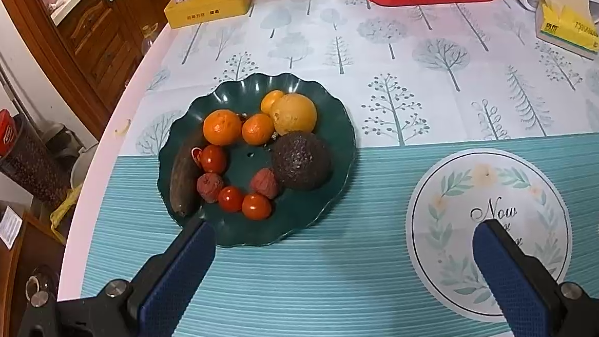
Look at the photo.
Q: A bar sliding in from the right side of the image would reach which one last, the yellow tissue pack or the brown banana-like fruit at pixel (x=186, y=178)?
A: the brown banana-like fruit
Q: From the camera's view, which side of the brown banana-like fruit at pixel (x=186, y=178) should I push, right or left, to slide it toward the yellow tissue pack?
A: left
Q: If we cropped this photo down to only its right half, would the part of the yellow tin at pixel (x=209, y=0) still be in it?
A: no
Q: If the image were displayed upside down on a monitor, which of the dark avocado or the yellow tissue pack would a viewer see further down the screen?
A: the yellow tissue pack
